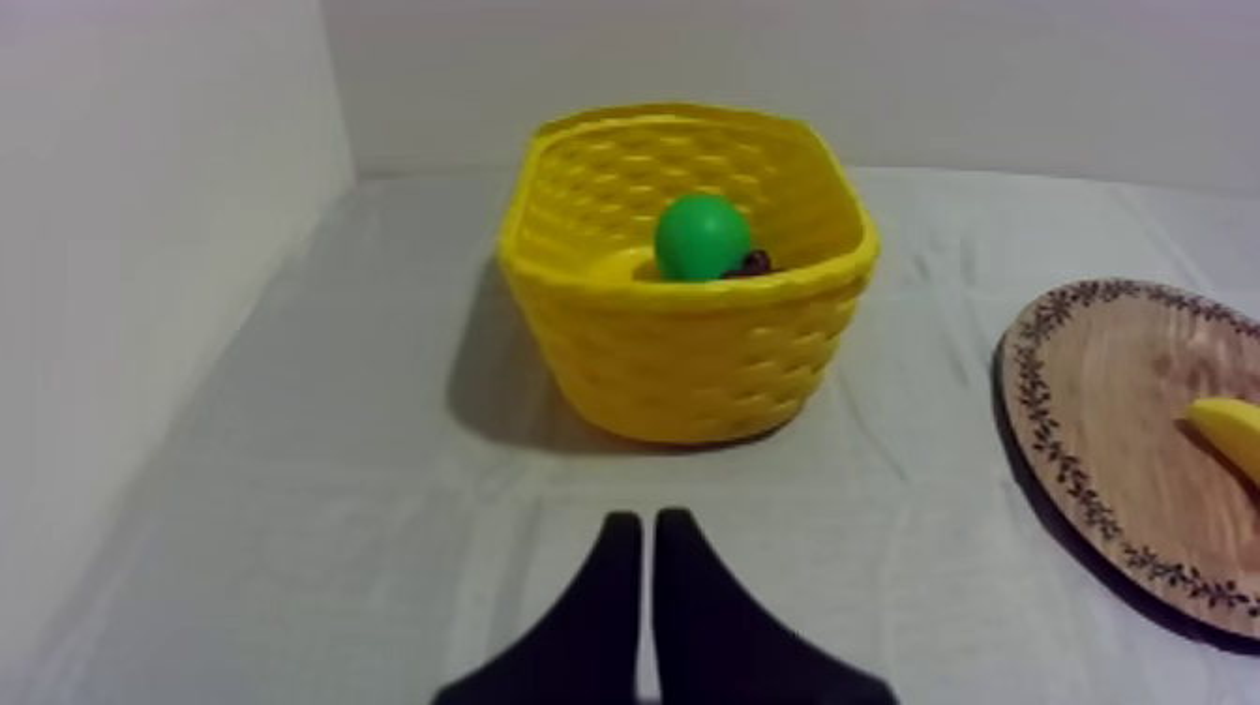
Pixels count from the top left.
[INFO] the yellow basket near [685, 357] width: 16.7 cm.
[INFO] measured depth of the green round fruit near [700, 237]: 43.4 cm.
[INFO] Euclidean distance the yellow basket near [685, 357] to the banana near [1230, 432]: 33.4 cm.
